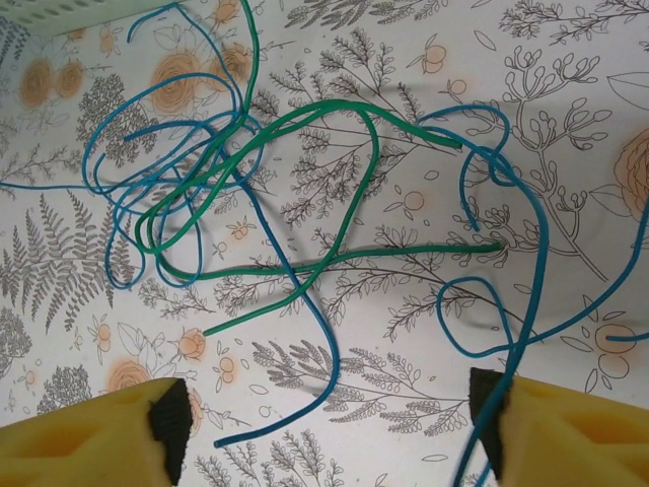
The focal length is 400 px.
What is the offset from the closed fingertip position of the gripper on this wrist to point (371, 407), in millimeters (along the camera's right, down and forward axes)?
(19, 39, 87)

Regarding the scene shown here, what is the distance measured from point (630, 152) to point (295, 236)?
146 millimetres

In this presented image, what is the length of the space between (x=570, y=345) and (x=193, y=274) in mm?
188

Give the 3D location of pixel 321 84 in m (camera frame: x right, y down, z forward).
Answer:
(-0.003, -0.083, 0.206)

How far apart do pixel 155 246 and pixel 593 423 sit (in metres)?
0.23

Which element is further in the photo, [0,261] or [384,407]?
[0,261]

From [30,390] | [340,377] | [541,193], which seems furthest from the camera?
[30,390]

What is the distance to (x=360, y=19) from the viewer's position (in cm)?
20.1

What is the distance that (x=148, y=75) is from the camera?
0.26 m

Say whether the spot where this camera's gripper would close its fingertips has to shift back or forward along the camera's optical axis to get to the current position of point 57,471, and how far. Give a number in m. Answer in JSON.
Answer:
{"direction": "back", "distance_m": 0.036}

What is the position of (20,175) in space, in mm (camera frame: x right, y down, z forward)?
(-239, -53, 305)

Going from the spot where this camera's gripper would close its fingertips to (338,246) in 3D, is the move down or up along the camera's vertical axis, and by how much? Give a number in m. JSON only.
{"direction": "up", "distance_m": 0.034}

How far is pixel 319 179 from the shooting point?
7.93 inches

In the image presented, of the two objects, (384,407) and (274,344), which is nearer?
(384,407)

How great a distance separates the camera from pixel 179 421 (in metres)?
0.09

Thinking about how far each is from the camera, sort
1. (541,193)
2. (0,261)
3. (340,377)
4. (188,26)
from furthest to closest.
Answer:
(0,261), (188,26), (340,377), (541,193)

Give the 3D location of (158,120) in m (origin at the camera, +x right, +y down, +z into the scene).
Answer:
(-0.107, -0.078, 0.251)

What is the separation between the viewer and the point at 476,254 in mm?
169

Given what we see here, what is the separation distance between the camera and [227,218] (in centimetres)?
22.2

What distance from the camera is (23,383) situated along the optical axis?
0.28 meters

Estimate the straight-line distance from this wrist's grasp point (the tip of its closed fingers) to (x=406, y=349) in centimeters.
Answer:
9.1

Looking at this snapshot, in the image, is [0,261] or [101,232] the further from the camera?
[0,261]

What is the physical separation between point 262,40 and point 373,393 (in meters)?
0.20

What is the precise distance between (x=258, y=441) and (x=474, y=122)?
187 millimetres

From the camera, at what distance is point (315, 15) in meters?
0.21

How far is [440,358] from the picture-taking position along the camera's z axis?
6.71 inches

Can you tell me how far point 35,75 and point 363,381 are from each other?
1.115ft
